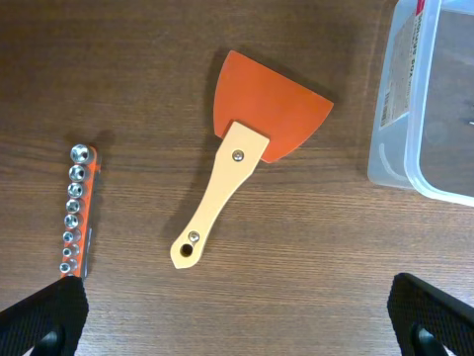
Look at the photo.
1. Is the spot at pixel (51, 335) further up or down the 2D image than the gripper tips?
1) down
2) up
1) down
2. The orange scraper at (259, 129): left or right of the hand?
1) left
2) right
2) right
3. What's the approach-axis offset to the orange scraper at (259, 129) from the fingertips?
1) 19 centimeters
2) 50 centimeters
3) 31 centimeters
1) 19 centimeters
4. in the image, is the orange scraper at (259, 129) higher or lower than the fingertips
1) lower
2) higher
2) higher
